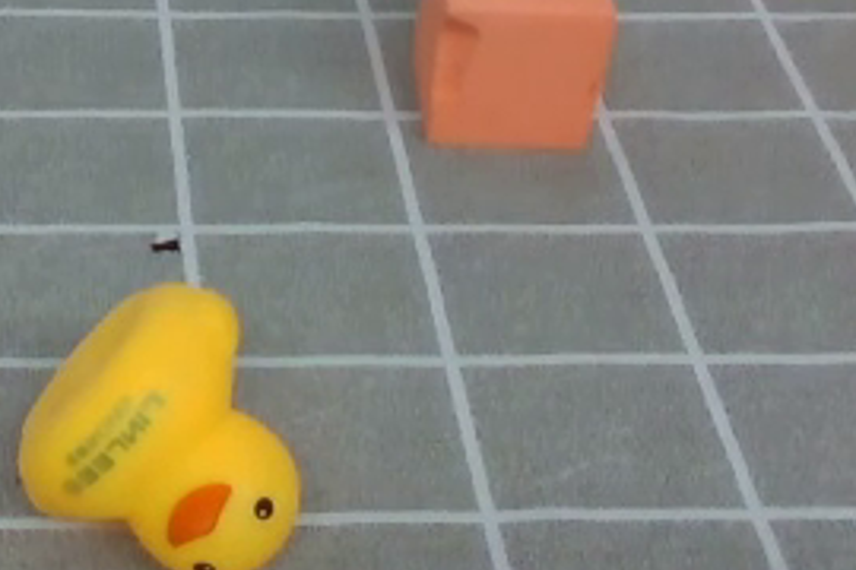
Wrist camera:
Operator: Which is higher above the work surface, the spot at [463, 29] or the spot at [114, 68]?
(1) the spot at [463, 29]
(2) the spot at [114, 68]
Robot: 1
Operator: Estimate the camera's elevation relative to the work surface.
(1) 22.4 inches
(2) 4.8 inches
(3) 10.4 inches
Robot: 3
